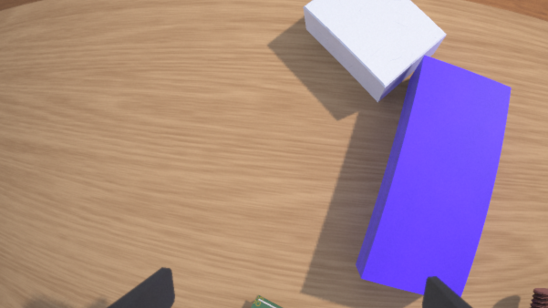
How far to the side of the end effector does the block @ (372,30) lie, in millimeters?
44 millimeters to the right.
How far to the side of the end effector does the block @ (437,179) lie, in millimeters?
75 millimeters to the right.
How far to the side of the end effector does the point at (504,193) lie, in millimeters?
144 millimeters to the right.
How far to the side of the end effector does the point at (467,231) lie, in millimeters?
93 millimeters to the right.
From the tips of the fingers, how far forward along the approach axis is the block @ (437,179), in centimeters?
~8.1 centimeters.
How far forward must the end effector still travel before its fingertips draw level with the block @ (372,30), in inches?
~4.5 inches.
